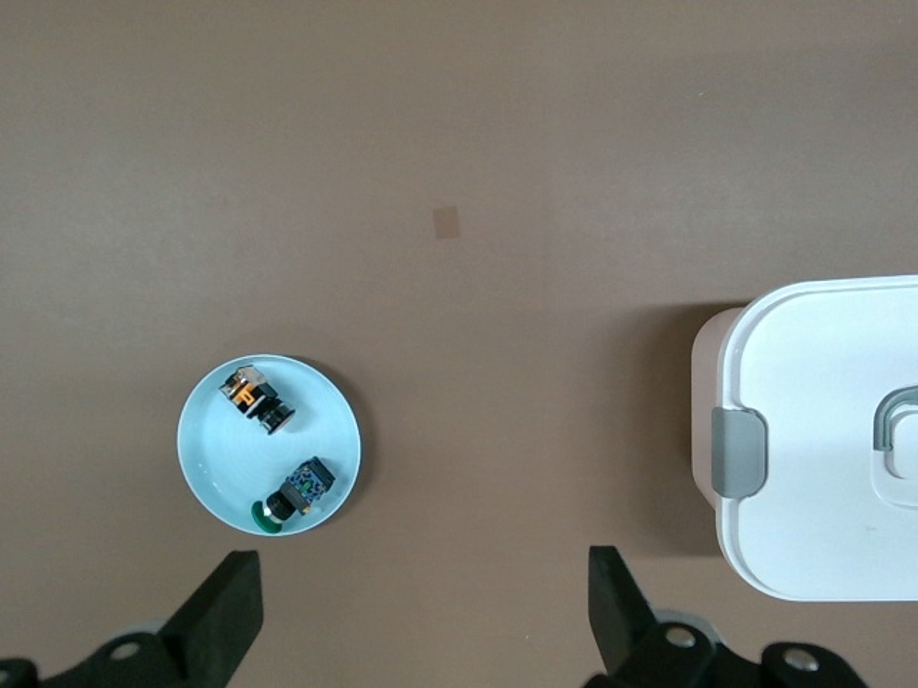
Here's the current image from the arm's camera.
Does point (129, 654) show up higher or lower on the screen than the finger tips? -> Lower
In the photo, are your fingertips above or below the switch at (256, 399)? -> Below
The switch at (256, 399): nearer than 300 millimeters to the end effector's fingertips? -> No
